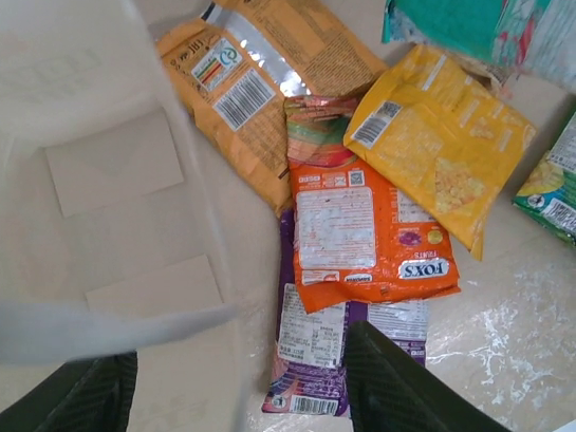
direction to move the orange-edged packet @ [368, 246] to reach the teal packet @ [495, 5], left or right: right
With the camera unmoved, the horizontal direction the yellow packet @ [433, 132] must move in to be centred is left.
In this shot, the vertical image direction of the teal packet @ [495, 5] with respect to the yellow packet @ [433, 132] is up.
Toward the orange-edged packet @ [368, 246], the teal packet @ [495, 5] must move in the image in this vertical direction: down.
